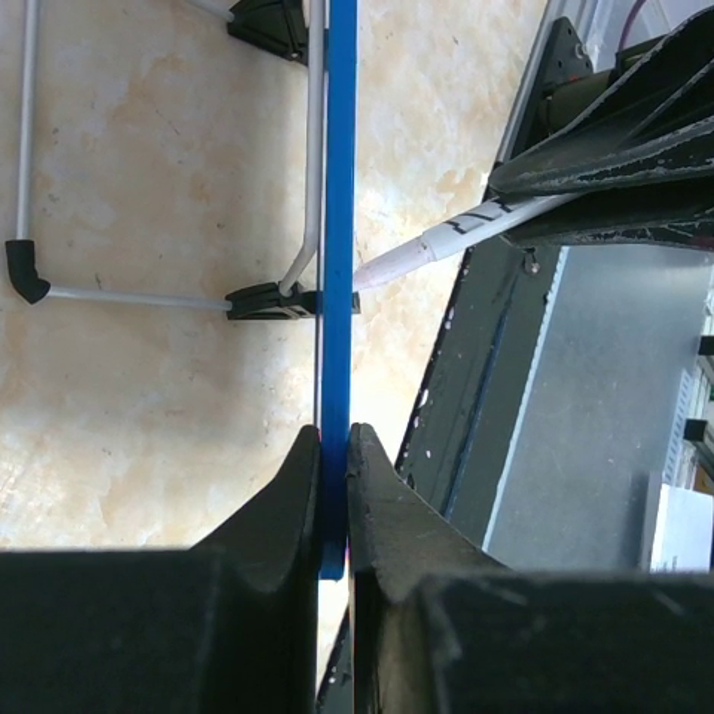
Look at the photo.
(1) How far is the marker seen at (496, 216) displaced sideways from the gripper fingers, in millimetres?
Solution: 46mm right.
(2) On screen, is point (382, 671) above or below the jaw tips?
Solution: Below.
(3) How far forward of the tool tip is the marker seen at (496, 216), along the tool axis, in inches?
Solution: Approximately 2.8in.
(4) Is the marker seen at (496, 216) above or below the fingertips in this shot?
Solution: Above.
